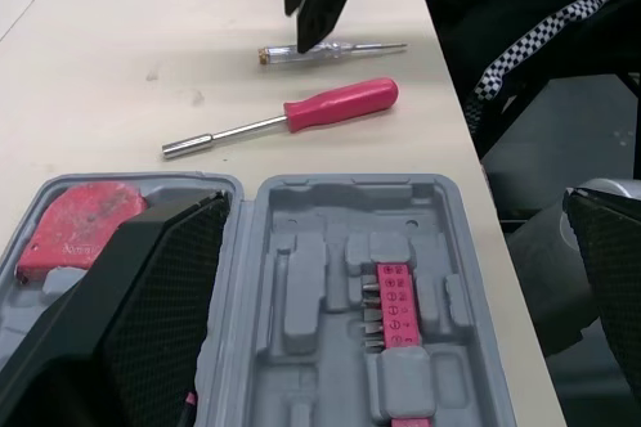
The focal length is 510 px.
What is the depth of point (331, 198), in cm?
29.9
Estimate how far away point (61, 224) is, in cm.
27.3
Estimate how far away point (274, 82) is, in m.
0.410
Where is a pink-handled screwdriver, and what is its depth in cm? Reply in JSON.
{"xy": [370, 97], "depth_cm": 36.9}
